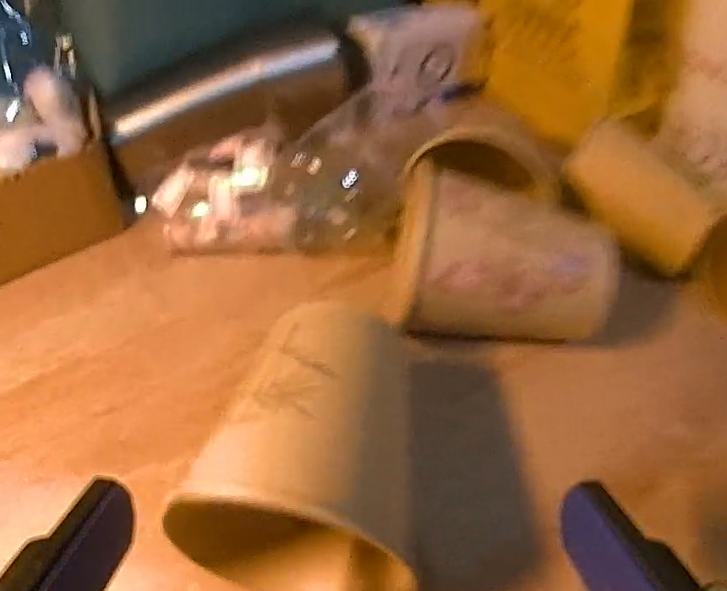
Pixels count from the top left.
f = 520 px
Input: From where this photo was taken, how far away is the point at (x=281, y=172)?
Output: Its depth is about 22.7 centimeters.
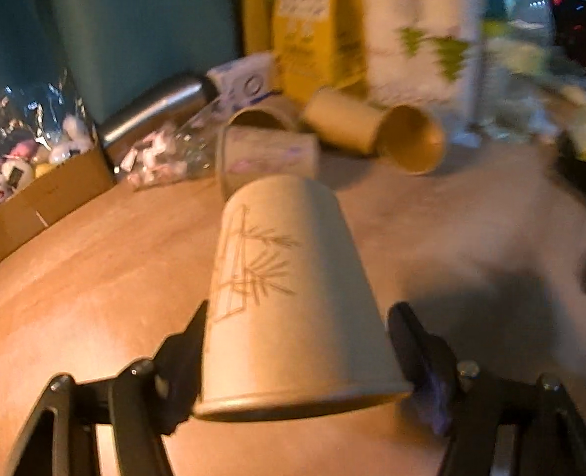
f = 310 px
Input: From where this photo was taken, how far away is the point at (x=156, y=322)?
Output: Its depth is about 20.7 centimeters.
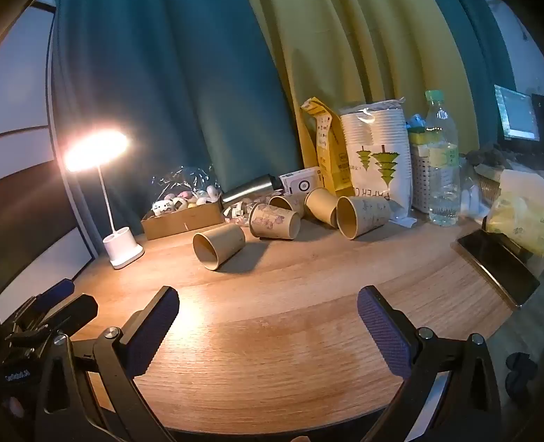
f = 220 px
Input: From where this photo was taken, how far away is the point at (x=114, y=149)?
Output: Its depth is about 40.2 centimeters.
